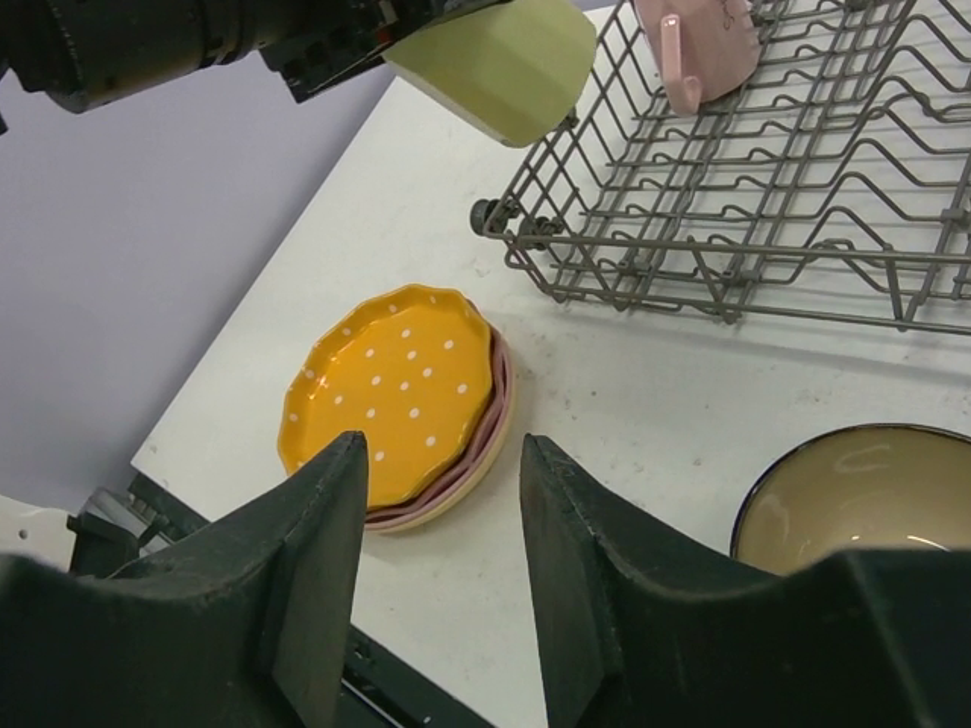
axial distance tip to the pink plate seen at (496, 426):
181 millimeters.
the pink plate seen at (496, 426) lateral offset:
Right 33 millimeters.
